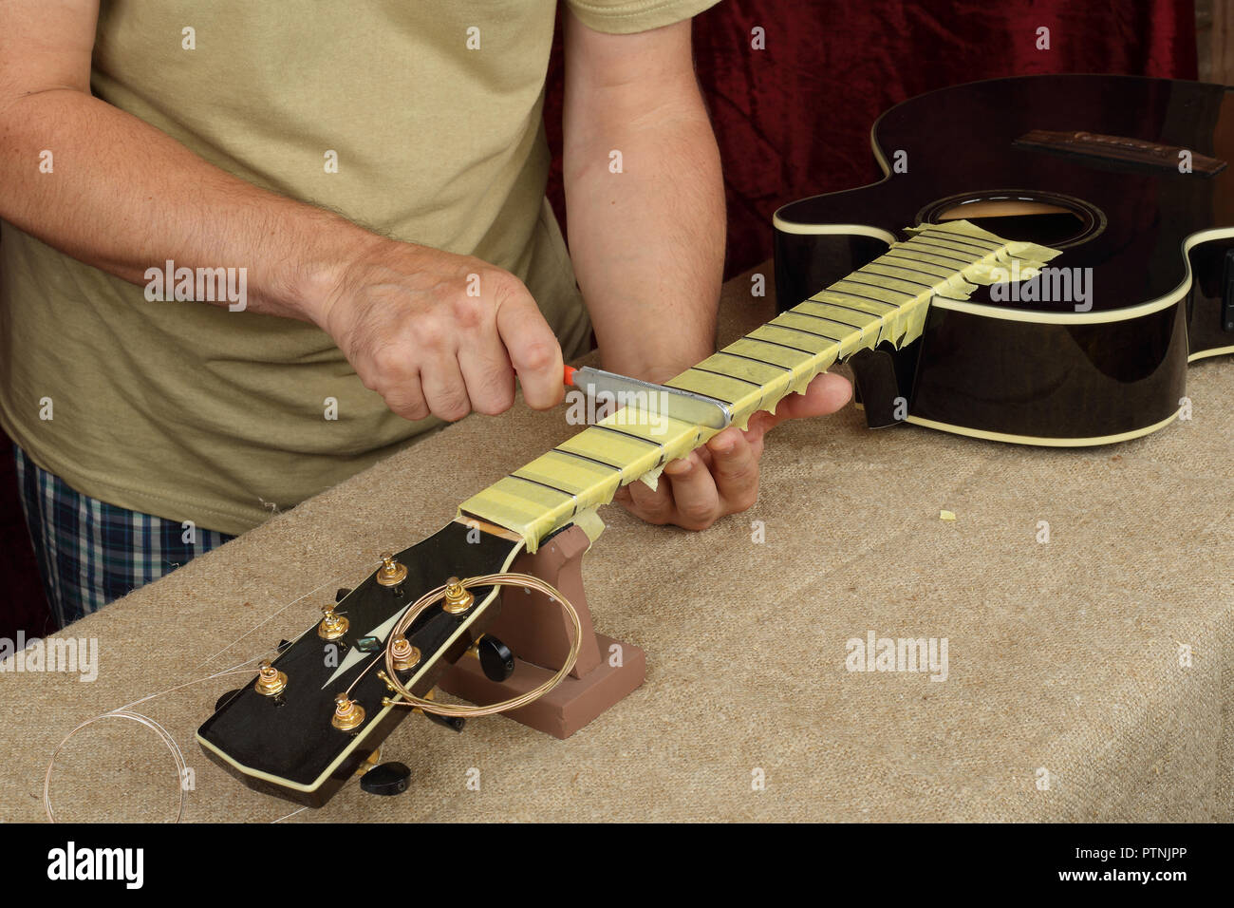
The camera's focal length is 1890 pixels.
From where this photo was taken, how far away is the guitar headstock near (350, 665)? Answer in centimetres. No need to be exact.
89
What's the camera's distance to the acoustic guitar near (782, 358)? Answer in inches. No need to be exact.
42
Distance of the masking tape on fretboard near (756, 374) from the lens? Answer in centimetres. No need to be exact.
105
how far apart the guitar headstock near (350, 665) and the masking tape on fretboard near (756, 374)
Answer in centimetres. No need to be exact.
29
